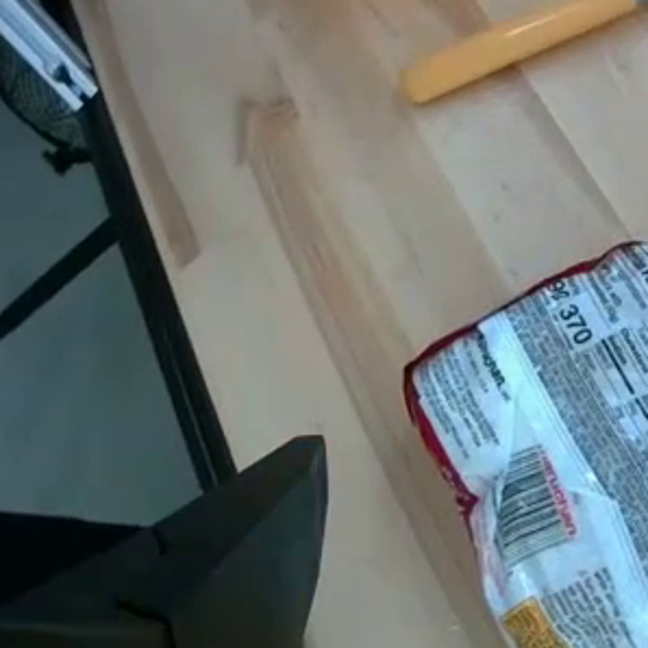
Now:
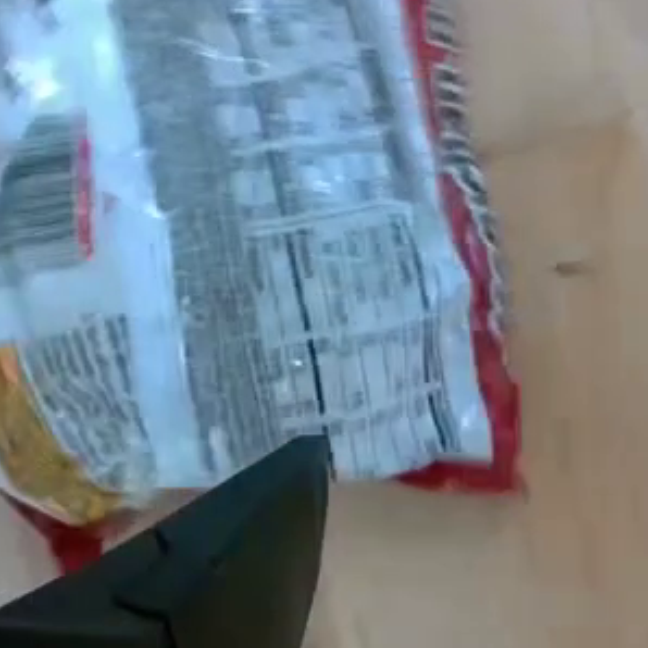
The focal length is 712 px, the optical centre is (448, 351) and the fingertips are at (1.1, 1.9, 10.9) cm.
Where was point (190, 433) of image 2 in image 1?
out of view
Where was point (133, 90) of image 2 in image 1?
[565, 422]
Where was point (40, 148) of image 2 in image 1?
[521, 472]
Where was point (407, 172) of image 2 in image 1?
out of view
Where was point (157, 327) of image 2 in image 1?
[629, 571]
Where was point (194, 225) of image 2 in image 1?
[633, 502]
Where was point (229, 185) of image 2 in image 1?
[646, 471]
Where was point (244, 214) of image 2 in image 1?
out of view
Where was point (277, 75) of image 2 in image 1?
out of view
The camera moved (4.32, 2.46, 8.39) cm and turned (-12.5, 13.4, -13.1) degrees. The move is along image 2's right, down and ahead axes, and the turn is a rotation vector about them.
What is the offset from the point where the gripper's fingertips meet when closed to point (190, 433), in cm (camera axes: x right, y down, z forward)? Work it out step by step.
Same point in image 1: out of view, so can't triangulate
Depth by eye ~ 12.9 cm
Right of the camera = (x - centre x) * depth / focal length = (190 - 448) * 12.9 / 712 = -4.7 cm
Down from the camera = (y - centre y) * depth / focal length = (433 - 351) * 12.9 / 712 = 1.5 cm
From the fingertips = (right, down, depth) - fingertips = (-4.7, 1.5, 12.9) - (1.1, 1.9, 10.9) = (-5.8, -0.4, 2.0) cm
Between the fingers? no
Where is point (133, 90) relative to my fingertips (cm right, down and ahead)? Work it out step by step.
Same point in image 1: (565, 422)
Lens distortion: small
Without the rotation = (565, 422) rotated by (12.5, -13.4, 13.1) degrees = (397, 272)
Shift in x = 397 - 133 = 264 px
Pixels from centre = 397 - 448 = -51 px
Depth = (focal length * move right - pixels from centre * move ahead) / shift = (712 * 4.32 - (-51) * 8.39) / 264 = (3075.84 - (-427.89)) / 264 = 3503.73 / 264 = 13.3 cm
Right of the camera = (x - centre x) * depth / focal length = (133 - 448) * 13.3 / 712 = -5.9 cm
Down from the camera = (y - centre y) * depth / focal length = (90 - 351) * 13.3 / 712 = -4.9 cm
From the fingertips = (right, down, depth) - fingertips = (-5.9, -4.9, 13.3) - (1.1, 1.9, 10.9) = (-7.0, -6.8, 2.4) cm
Between the fingers? no
